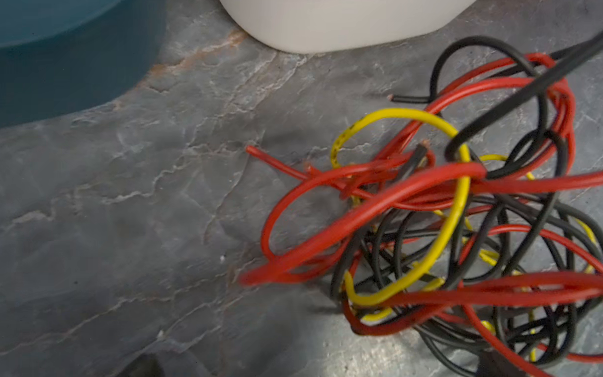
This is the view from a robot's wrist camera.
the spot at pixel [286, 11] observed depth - 13 centimeters
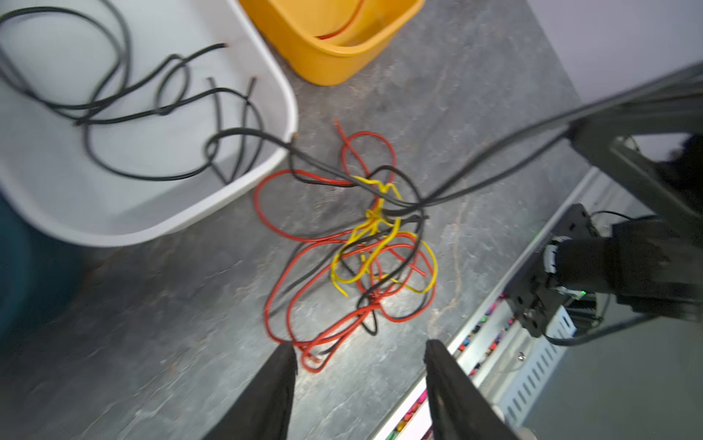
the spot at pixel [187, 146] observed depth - 21 centimeters
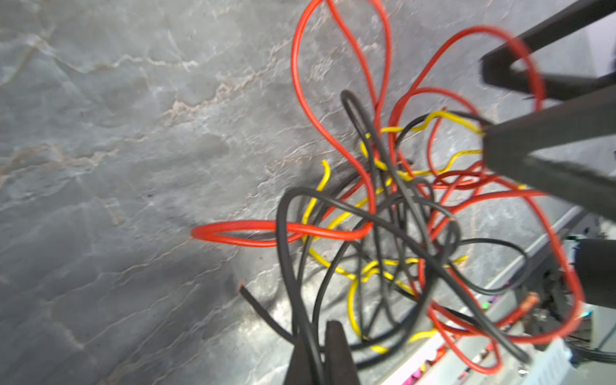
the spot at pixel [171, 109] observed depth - 13 centimeters
